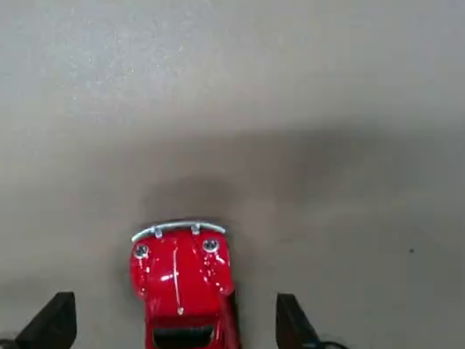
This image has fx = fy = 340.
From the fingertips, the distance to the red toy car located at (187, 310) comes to 0.013 meters.
